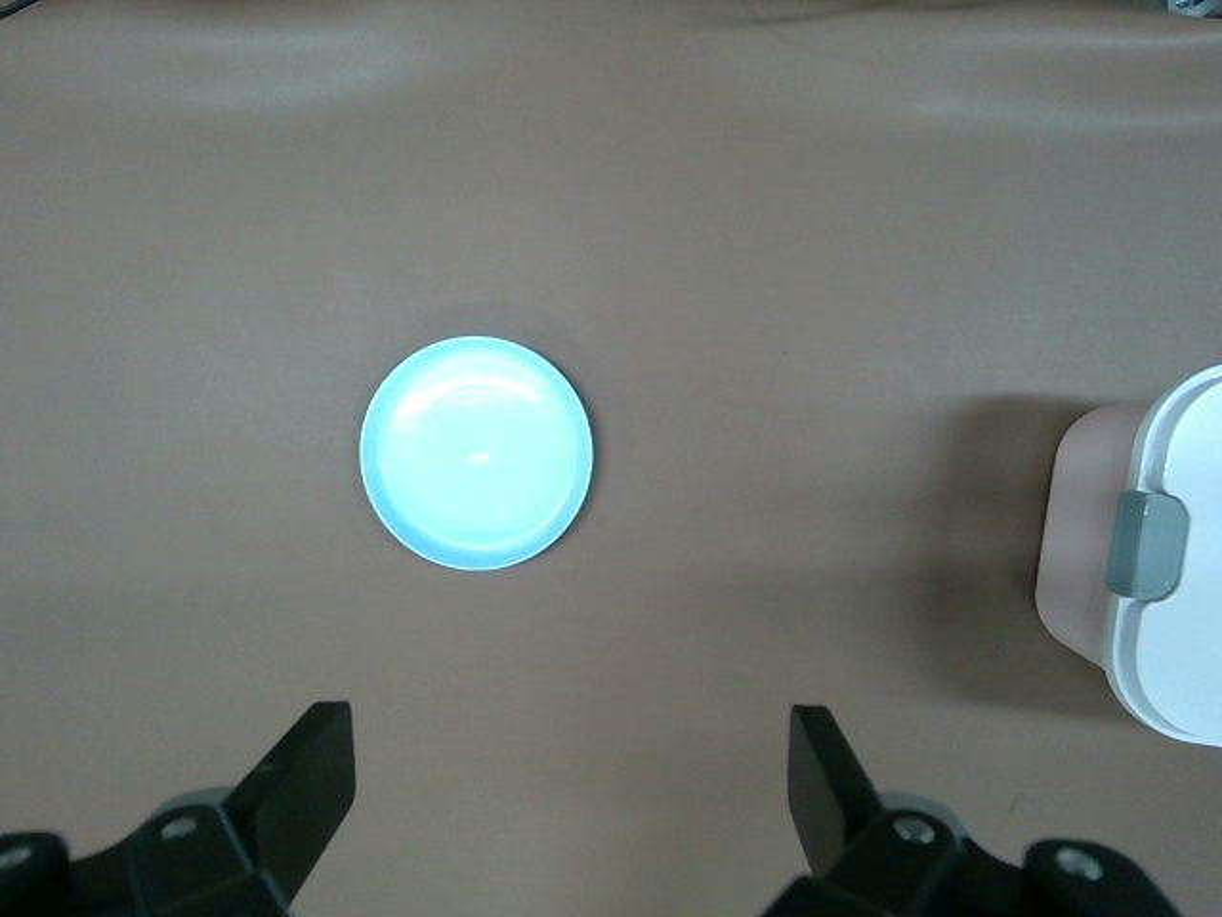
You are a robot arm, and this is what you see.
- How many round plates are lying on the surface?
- There is one round plate.
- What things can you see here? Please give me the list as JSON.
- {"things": ["round plate", "lidded container with a clasp", "two black gripper fingers", "tabletop or similar flat surface"]}
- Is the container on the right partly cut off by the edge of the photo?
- Yes, its right side runs out of the picture.
- Let me know the depth of the blue plate at (476, 451). Use a full sentence.
- The camera is separated from the blue plate at (476, 451) by 59.8 cm.
